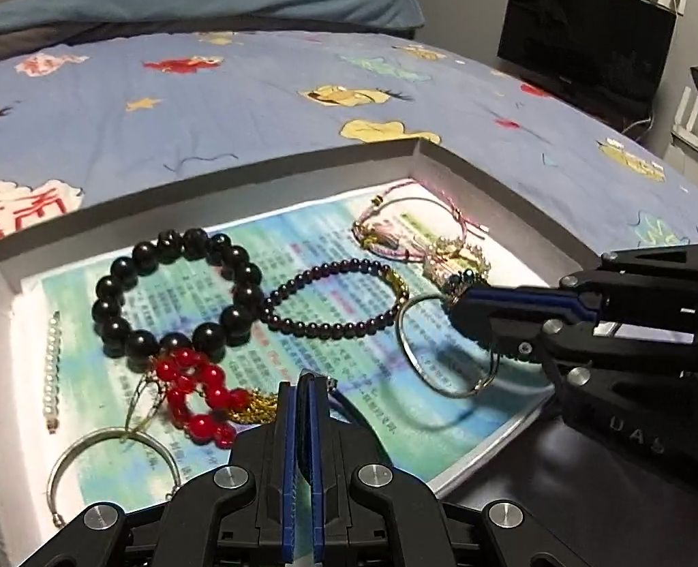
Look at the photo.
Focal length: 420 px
point (527, 334) z-depth (centimeters) = 14.6
real distance point (122, 374) to point (29, 65) (centimeters) = 72.9
relative depth point (122, 374) wrt point (221, 536) (centimeters) = 8.7
estimated 3D distance, point (384, 114) to point (221, 536) (centimeters) = 46.0
depth of point (35, 336) (centimeters) = 15.2
point (29, 65) depth estimate (centimeters) = 50.9
dist point (527, 334) to point (35, 336) (centimeters) = 20.9
which nearer point (116, 399) vs point (384, 114) = point (116, 399)
